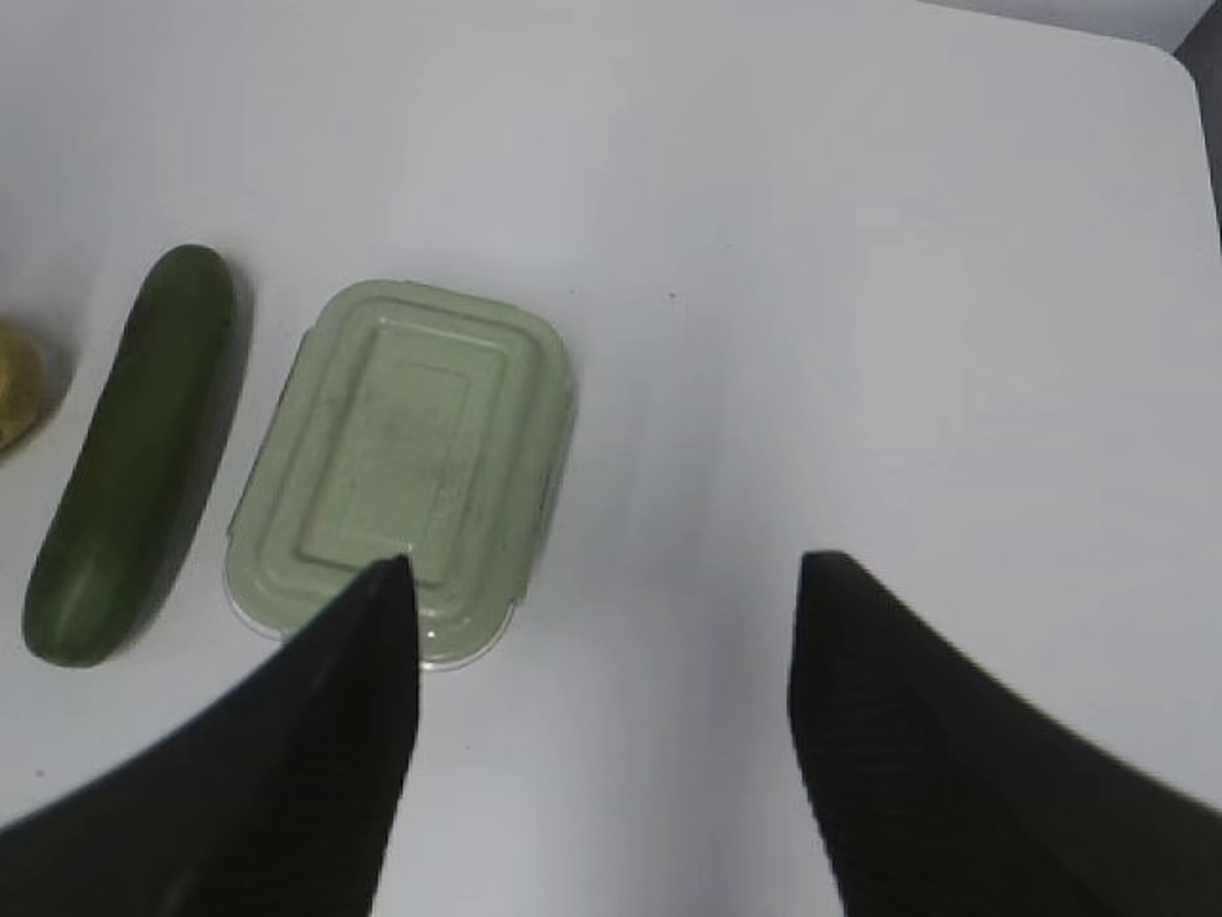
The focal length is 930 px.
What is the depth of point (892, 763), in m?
0.088
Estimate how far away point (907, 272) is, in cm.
47.6
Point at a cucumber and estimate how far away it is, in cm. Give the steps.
Position in the image: (132, 451)
Endpoints: (70, 666), (223, 260)
Apparent size = sqrt((223 - 70)^2 + (666 - 260)^2) = 434 px
True size ≈ 17.2 cm
Distance from the camera = focal length * true size / apparent size = 930 * 17.2 / 434 = 36.9 cm
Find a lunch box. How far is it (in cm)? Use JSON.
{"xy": [401, 469], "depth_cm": 34.3}
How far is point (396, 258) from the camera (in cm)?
44.4
